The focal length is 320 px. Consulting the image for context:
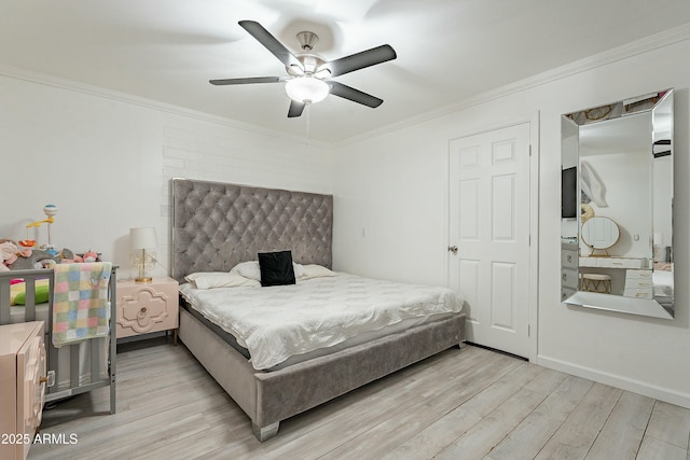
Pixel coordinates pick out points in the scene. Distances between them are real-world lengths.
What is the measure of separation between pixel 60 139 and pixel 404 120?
3527 mm

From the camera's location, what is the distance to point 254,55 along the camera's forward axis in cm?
251

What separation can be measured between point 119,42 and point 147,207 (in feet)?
5.42

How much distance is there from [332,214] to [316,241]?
20.6 inches

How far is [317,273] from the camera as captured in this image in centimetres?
412

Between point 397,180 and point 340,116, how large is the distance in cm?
104

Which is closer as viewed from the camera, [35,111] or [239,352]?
[239,352]

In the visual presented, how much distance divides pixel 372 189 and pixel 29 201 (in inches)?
139

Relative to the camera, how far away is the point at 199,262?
11.9ft

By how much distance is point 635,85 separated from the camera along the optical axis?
2.35 metres

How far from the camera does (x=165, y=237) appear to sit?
3.56m

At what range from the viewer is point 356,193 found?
15.1 ft

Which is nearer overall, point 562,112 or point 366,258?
point 562,112

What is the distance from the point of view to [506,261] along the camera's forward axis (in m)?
3.03

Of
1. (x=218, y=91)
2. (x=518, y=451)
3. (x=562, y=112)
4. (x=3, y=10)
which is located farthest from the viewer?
(x=218, y=91)

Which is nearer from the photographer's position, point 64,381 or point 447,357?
point 64,381

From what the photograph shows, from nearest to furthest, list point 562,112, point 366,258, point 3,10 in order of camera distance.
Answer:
point 3,10 → point 562,112 → point 366,258

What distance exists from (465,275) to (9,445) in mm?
3331

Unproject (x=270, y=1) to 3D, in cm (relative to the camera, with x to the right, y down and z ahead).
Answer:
(-45, -137, 192)

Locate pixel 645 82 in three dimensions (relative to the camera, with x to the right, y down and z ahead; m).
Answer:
(2.17, -1.07, 2.31)

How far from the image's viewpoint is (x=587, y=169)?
2.54m

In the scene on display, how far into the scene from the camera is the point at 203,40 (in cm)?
230

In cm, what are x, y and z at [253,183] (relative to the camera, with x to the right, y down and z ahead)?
(-120, -61, 420)
